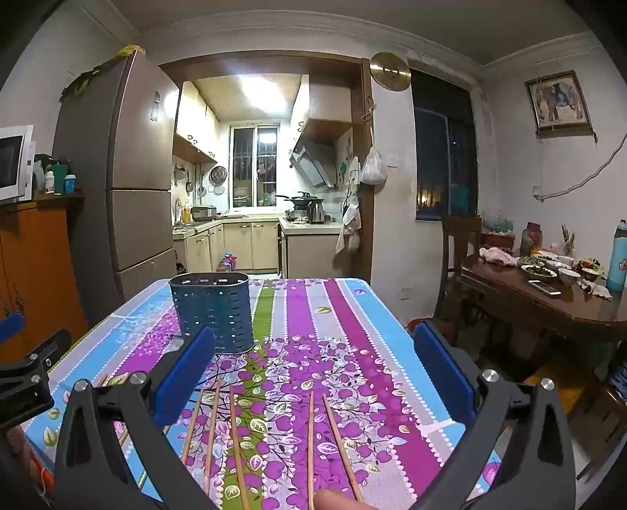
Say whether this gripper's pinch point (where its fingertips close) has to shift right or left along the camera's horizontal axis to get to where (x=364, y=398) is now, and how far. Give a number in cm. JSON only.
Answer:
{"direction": "right", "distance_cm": 7.3}

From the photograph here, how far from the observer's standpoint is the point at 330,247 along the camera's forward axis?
1.912 metres

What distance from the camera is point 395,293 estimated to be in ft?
5.882

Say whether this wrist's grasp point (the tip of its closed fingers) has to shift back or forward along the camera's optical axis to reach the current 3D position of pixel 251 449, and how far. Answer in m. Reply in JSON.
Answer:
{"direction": "forward", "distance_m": 0.090}

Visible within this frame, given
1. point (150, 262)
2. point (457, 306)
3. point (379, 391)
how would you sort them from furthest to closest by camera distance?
point (457, 306) > point (150, 262) > point (379, 391)

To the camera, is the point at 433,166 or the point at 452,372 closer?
the point at 452,372

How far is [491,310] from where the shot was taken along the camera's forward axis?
2.924 feet

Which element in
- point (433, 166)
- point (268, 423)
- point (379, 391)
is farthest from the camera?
point (433, 166)

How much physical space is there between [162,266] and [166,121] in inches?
33.54

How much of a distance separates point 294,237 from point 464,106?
210.6cm

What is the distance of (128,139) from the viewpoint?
732mm

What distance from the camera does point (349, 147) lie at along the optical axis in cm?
191.1

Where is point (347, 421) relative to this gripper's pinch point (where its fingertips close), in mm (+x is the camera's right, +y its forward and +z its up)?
(42, 143, -183)

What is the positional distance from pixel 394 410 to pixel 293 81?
2.798 metres

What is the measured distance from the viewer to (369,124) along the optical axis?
4.787 ft

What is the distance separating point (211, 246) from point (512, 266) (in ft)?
8.720

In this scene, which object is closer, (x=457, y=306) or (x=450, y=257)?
(x=457, y=306)

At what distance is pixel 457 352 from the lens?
0.081m

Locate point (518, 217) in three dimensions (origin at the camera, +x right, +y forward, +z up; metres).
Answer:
(1.808, 1.546, 0.373)

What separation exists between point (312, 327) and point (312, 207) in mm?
1809

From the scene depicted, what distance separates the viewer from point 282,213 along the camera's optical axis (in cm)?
336.6

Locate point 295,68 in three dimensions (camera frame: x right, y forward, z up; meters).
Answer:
(-0.153, 1.425, 1.476)

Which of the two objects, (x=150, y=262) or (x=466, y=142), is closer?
(x=150, y=262)

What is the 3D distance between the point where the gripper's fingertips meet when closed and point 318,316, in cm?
46.7

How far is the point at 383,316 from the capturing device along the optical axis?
57.8 cm

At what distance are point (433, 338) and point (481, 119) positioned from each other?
103.71 inches

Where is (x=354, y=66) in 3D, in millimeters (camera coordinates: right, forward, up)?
(296, 1377, 1465)
